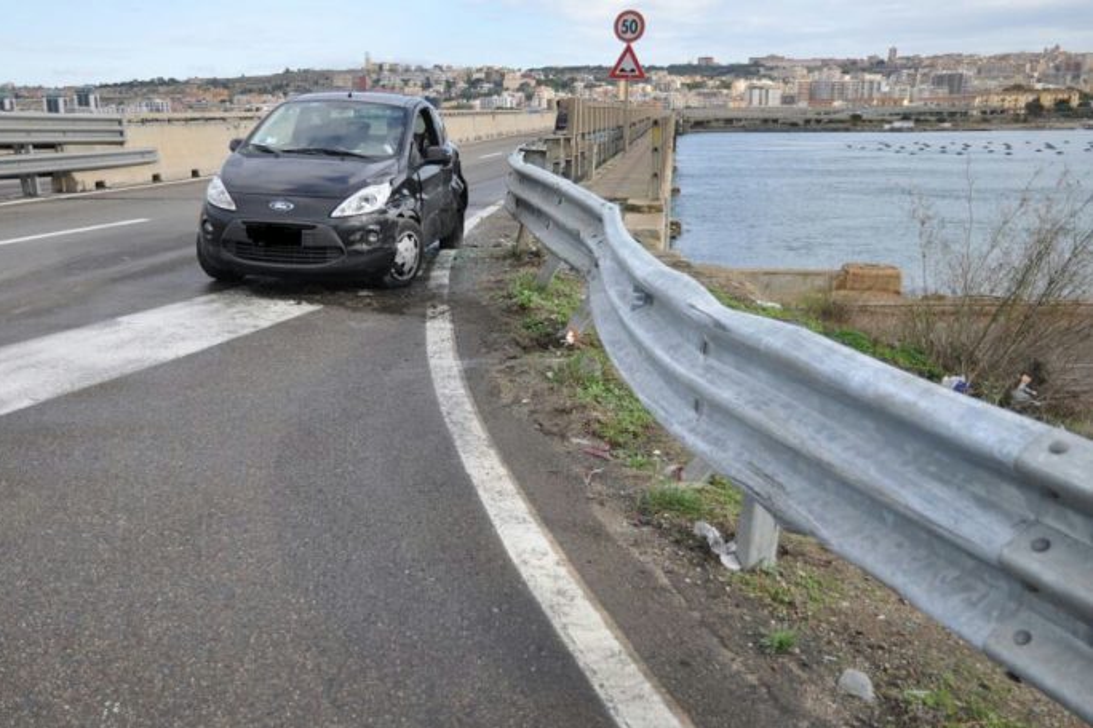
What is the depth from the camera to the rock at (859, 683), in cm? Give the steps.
Edge pixels: (837, 680), (876, 696)
Actual size across the view ≈ 11.3 cm
Size in the image = sqrt((876 - 837)^2 + (696 - 680)^2) = 42 px
Focal length ≈ 1030 px
Depth = focal length * actual size / size in the image = 1030 * 11.3 / 42 = 277.1 cm
